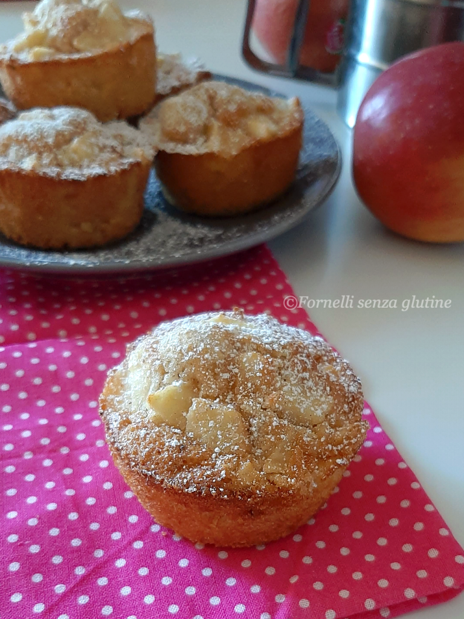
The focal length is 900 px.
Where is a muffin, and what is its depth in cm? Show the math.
Location: (231, 424)
Opposite edges: (101, 415), (365, 434)
Size in pixels = √((365 − 101)² + (434 − 415)²) = 265 px
Real size ≈ 7.4 cm
Depth = focal length × real size / size in pixels = 900 × 7.4 / 265 = 25.1 cm
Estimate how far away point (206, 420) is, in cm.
24.8
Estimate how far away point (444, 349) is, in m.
0.323
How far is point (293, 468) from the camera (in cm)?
24.3
